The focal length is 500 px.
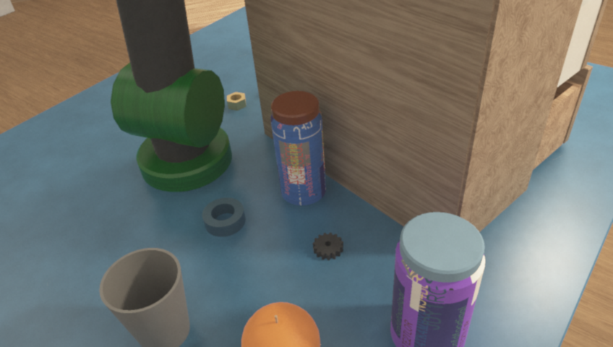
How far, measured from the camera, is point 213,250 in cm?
64.4

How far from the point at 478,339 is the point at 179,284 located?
31.5 centimetres

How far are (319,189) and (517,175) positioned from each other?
256mm

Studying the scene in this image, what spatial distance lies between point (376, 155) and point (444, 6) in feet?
0.736

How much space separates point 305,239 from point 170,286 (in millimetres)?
182

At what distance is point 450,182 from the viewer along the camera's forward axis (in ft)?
1.784

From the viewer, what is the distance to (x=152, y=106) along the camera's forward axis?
0.661m

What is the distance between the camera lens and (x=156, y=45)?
2.055ft

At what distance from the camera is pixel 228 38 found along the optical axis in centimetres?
111.9

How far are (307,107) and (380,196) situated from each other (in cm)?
15.7

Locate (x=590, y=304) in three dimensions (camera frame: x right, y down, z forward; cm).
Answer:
(72.2, 33.4, 126.7)

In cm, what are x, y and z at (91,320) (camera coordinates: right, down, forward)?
(-24.8, 17.0, 57.5)

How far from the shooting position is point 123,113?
2.241 ft

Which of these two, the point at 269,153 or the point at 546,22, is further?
the point at 269,153

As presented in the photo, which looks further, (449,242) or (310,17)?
(310,17)

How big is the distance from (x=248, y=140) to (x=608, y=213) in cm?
52.8

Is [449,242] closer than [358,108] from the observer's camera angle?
Yes

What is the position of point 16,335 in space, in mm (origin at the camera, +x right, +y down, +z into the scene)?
(-330, 184, 568)

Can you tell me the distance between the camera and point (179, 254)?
2.110 ft

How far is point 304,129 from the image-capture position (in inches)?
23.86

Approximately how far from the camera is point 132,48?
637 millimetres

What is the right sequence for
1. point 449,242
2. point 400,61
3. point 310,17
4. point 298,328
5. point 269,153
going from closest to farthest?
point 449,242
point 298,328
point 400,61
point 310,17
point 269,153

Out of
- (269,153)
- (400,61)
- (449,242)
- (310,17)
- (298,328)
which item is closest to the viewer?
(449,242)
